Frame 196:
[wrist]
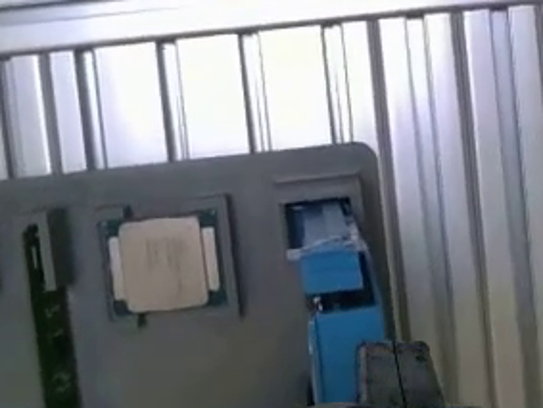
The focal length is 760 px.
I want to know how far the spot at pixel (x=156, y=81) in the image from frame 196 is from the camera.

14.2 in.

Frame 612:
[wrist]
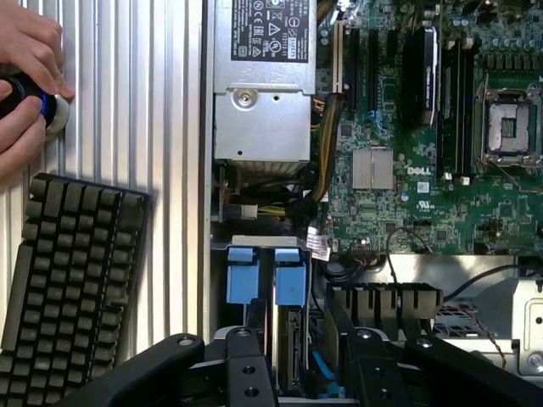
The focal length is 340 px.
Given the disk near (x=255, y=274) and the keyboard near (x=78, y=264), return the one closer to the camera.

The disk.

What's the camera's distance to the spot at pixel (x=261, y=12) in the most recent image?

8.5 in.

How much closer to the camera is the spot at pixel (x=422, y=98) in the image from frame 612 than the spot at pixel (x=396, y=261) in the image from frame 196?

2.2 in.

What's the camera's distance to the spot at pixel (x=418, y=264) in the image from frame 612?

15.3 in.

